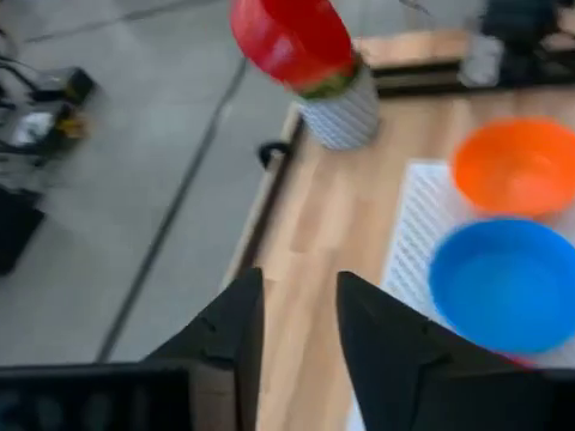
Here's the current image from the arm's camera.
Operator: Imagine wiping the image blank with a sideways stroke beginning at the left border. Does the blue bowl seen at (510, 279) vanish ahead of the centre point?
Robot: no
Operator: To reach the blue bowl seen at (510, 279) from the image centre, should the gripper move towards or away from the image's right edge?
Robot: towards
